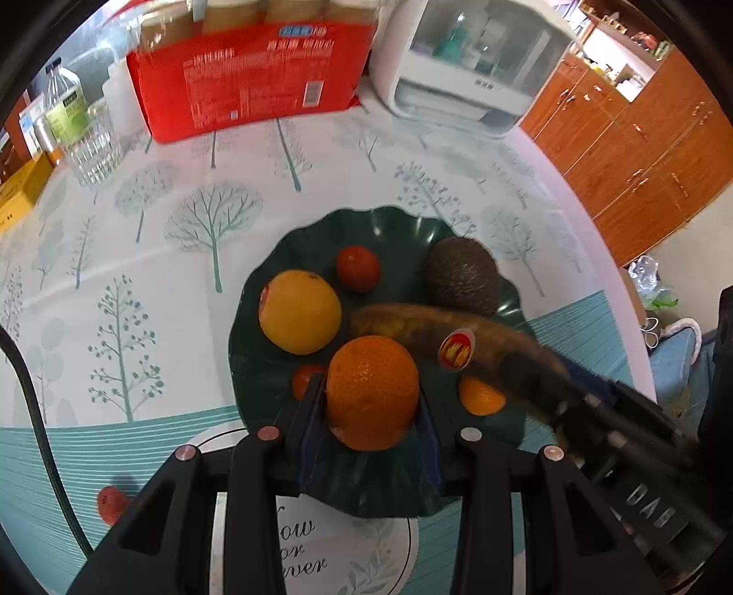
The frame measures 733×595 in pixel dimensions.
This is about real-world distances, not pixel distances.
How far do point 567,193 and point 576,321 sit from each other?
0.29 metres

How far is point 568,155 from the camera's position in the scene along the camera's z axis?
4.111 ft

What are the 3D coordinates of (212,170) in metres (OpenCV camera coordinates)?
(-0.164, -0.150, 0.245)

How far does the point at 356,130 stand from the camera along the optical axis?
0.31 meters

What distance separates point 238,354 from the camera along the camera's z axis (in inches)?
6.55

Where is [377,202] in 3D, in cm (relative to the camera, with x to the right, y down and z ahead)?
(1.2, -10.9, 27.0)

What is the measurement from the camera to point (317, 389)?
0.10 m

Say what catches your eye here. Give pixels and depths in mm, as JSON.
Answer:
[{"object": "orange", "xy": [372, 391], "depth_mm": 95}, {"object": "white tablecloth", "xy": [151, 256], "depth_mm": 198}, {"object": "green plate", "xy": [366, 228], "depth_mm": 229}, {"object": "tomato", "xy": [358, 268], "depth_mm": 203}, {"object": "avocado", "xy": [463, 274], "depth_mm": 192}]

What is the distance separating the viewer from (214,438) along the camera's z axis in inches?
6.44

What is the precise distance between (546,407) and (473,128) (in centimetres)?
46.1

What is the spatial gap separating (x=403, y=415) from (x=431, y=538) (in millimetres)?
164

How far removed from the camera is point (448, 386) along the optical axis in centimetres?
20.6

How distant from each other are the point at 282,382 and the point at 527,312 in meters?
0.25

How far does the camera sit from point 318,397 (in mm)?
100

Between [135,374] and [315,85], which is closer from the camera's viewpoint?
[135,374]

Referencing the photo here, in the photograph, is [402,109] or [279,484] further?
[402,109]

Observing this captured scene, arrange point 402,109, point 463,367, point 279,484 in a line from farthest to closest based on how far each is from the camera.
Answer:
point 402,109
point 463,367
point 279,484

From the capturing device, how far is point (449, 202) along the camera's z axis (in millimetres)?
295
